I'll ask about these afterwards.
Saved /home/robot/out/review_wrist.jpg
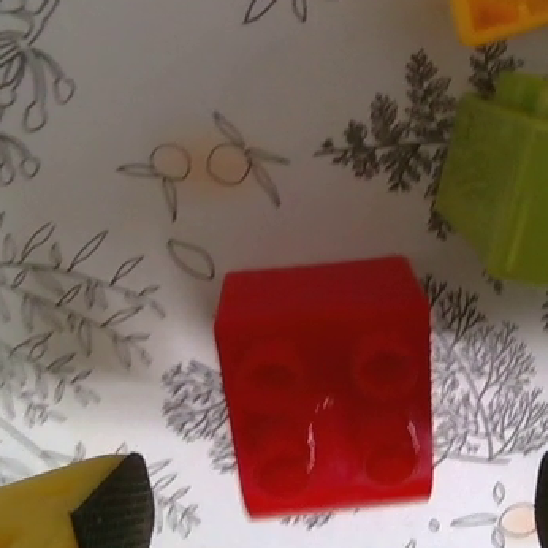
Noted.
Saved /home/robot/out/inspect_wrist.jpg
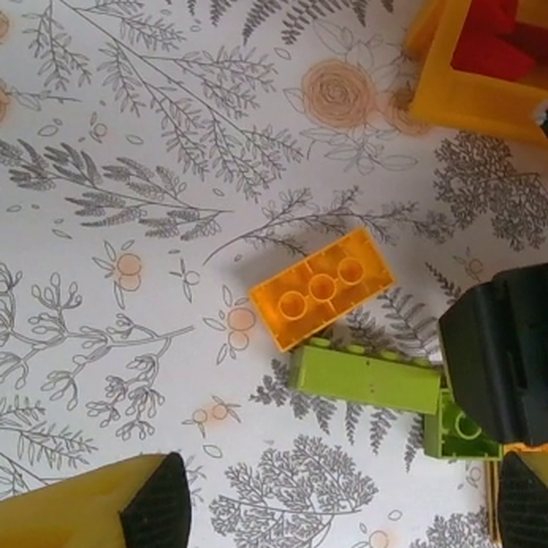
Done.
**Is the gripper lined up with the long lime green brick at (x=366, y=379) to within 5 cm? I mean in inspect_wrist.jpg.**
no

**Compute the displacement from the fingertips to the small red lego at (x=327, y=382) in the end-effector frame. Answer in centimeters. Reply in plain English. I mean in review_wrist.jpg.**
The displacement from the fingertips to the small red lego at (x=327, y=382) in the end-effector frame is 0.2 cm to the left, 1.5 cm up and 0.4 cm forward.

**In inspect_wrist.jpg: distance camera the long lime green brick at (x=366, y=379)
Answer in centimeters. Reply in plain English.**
The camera sees the long lime green brick at (x=366, y=379) at a depth of 26.9 cm.

